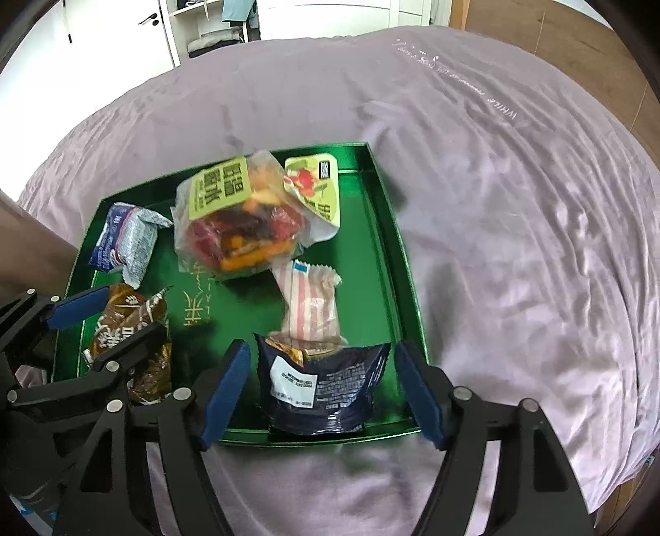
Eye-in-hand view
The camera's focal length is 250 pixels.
Q: How far away does the dark navy pack at x=326, y=384 sit from the point where this was shot? A rough figure will do.
A: 4 inches.
Q: quick q: point x=383, y=404 under 2 inches from the cam? True or false?
A: False.
Q: How far is point x=536, y=229 from where the picture was taken? A rough figure will do.
A: 7 inches.
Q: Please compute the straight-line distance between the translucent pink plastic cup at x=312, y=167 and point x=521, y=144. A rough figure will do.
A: I don't see any translucent pink plastic cup in this image.
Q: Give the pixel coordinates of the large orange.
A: I can't see the large orange here.
Q: Locate a brown snack pack and estimate the distance from the camera (inches).
A: x=124, y=326, 4 inches
